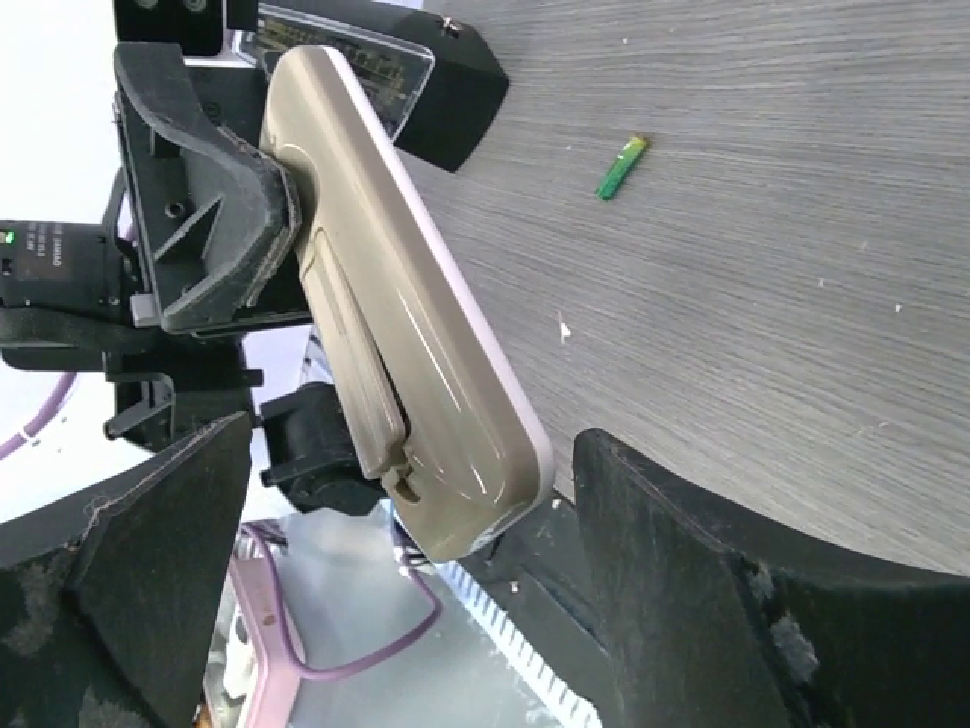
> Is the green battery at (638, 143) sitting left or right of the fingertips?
right
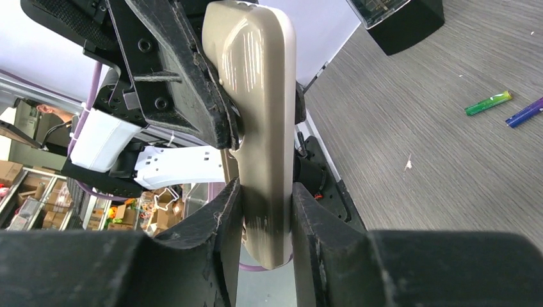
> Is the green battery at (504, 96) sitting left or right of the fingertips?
right
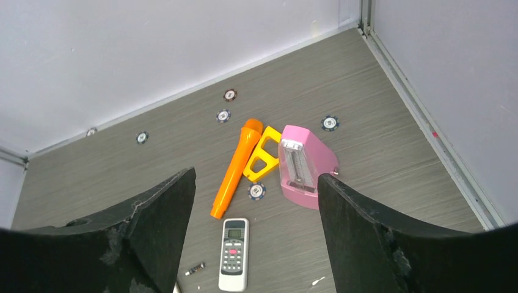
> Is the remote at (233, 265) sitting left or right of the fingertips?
left
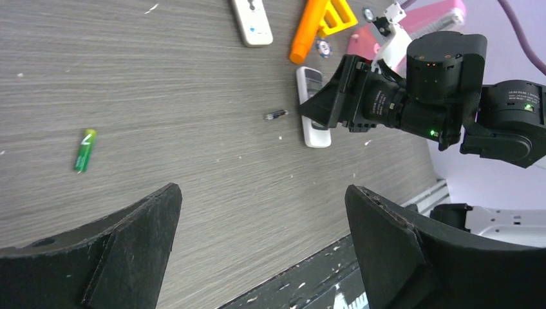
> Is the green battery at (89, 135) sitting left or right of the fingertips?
left
